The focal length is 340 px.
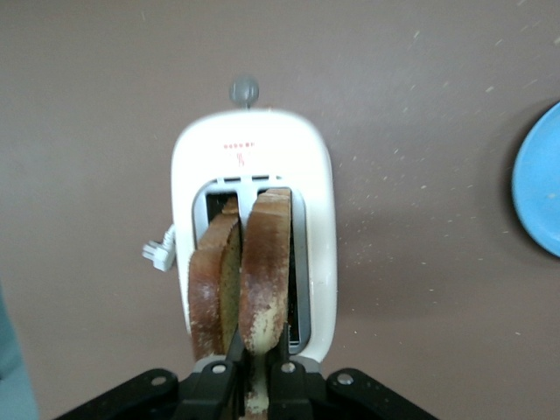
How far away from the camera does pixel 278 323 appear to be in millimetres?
128

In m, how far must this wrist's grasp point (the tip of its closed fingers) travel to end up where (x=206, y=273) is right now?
0.058

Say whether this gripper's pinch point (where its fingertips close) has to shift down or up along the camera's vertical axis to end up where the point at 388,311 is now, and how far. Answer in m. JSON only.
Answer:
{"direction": "down", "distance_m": 0.062}

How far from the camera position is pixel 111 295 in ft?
1.521

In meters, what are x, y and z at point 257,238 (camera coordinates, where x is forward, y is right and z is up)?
(0.131, -0.010, -0.010)

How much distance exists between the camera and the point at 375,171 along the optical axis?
1.324 feet

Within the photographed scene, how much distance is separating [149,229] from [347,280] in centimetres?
26.5

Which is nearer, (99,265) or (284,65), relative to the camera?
(284,65)

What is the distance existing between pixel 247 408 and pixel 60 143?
444 millimetres

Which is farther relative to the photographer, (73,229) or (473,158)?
(73,229)

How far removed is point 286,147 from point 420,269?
0.859 feet

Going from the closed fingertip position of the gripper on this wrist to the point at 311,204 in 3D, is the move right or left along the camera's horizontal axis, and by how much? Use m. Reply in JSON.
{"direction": "right", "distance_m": 0.032}

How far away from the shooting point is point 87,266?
1.512 ft

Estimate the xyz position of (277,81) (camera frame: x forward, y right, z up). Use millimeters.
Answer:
(399, -6, 156)

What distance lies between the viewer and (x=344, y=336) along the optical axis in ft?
1.440

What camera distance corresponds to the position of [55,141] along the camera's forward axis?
43.8cm

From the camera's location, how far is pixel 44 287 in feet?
1.552

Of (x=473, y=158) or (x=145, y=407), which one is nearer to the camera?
(x=145, y=407)

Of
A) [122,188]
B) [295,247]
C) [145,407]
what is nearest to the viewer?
[145,407]

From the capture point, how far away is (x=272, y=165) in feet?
0.834

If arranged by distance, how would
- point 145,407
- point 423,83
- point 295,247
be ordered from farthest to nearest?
point 423,83, point 295,247, point 145,407

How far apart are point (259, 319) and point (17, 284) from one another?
51.2cm

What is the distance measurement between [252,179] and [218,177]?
0.026 m

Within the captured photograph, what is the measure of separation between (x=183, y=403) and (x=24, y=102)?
499 millimetres

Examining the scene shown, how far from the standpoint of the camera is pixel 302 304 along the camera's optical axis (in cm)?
27.0

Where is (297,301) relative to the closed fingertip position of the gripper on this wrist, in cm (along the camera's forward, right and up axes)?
(10.8, 2.2, -0.8)

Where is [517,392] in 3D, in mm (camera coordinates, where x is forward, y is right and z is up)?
(427, 297, -227)
